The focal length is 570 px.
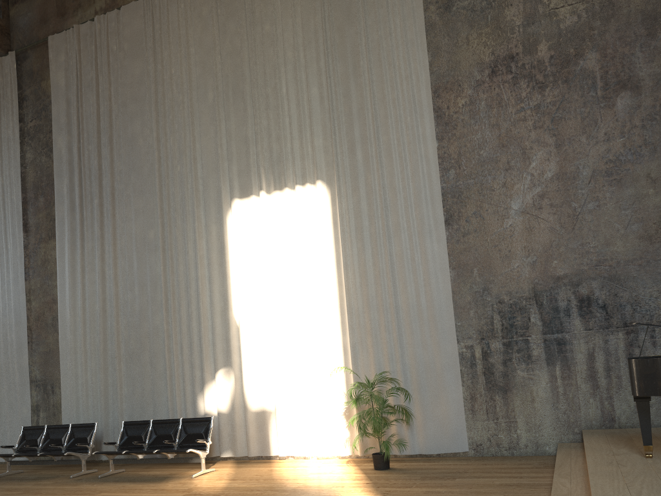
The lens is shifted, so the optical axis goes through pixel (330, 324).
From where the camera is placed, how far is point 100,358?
1067cm

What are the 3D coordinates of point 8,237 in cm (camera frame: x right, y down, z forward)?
(-674, -182, 1188)

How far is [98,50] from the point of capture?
1111cm

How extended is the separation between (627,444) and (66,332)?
32.2ft

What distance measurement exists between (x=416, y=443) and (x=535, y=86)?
5.38m

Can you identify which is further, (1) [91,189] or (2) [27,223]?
(2) [27,223]

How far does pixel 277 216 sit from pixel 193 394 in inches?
133

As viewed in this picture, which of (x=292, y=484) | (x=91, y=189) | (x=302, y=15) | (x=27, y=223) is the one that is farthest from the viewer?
(x=27, y=223)

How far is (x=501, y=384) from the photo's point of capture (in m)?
8.05

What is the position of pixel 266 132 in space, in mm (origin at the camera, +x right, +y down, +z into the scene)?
(-1074, -3252, 9578)

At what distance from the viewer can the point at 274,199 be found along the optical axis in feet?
31.0

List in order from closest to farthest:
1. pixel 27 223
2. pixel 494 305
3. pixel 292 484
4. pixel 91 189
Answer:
1. pixel 292 484
2. pixel 494 305
3. pixel 91 189
4. pixel 27 223

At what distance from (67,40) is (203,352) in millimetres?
7186

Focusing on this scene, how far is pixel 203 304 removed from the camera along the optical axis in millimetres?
9875

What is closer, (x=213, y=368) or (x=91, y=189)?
(x=213, y=368)

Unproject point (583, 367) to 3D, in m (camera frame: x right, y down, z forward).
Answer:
(3.41, 0.58, 7.65)

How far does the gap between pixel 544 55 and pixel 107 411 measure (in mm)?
9395

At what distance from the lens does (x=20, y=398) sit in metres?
11.5

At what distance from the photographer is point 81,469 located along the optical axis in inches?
400

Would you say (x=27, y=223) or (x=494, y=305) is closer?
(x=494, y=305)

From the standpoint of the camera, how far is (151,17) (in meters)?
10.6

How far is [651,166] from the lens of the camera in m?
7.43

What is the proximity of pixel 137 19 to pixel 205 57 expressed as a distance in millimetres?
1879
